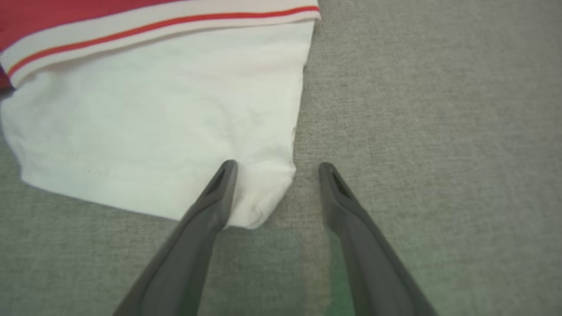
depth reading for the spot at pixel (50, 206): 93 millimetres
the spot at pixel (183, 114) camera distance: 104 millimetres
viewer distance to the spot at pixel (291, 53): 113 millimetres
